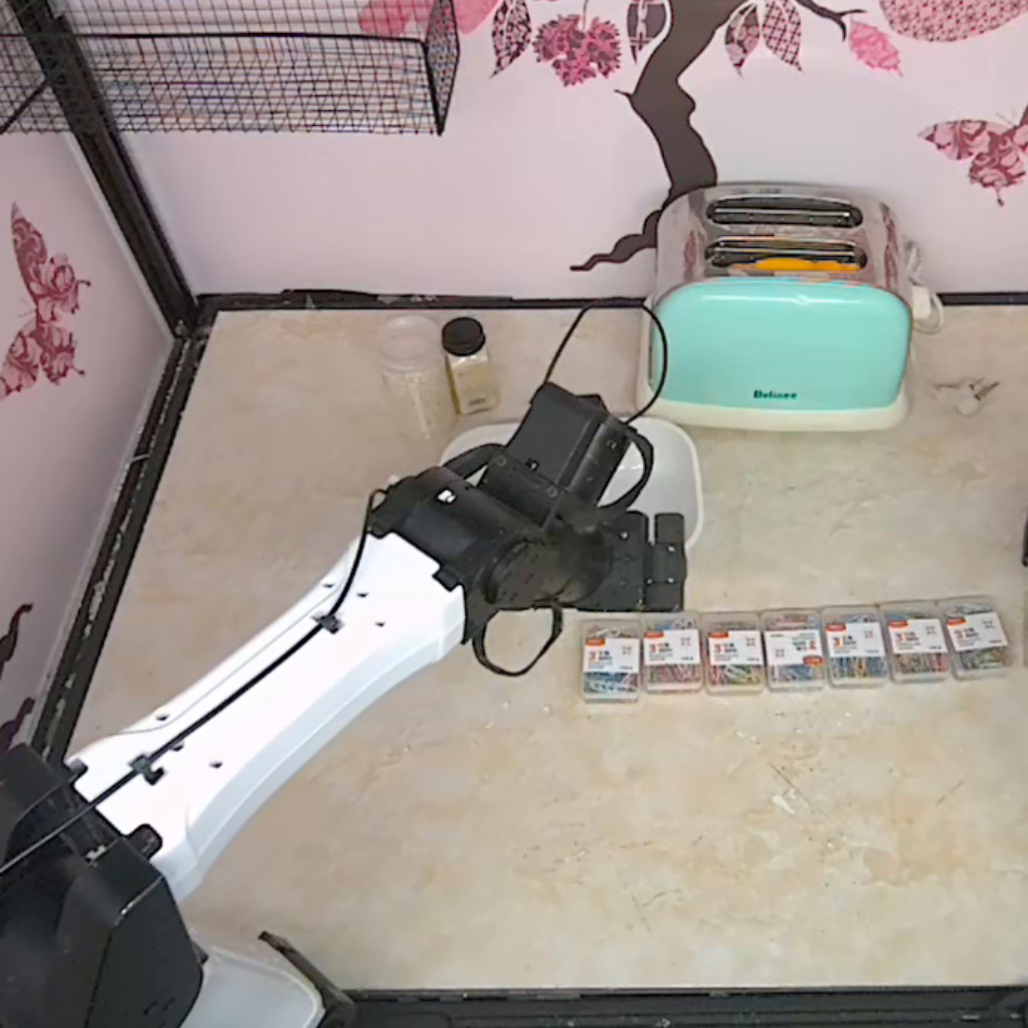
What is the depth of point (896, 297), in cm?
100.5
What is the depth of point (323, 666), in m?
0.49
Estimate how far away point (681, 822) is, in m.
0.87
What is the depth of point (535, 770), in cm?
89.7
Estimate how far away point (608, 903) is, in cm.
82.8
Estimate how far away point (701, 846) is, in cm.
85.6
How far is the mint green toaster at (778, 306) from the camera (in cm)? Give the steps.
True size: about 24.4 cm
Opposite edges: (648, 306), (909, 306)
Size in the image = 909 - 648 = 261 px
Focal length: about 1080 px
Depth = focal length * true size / size in the image = 1080 * 24.4 / 261 = 101.0 cm
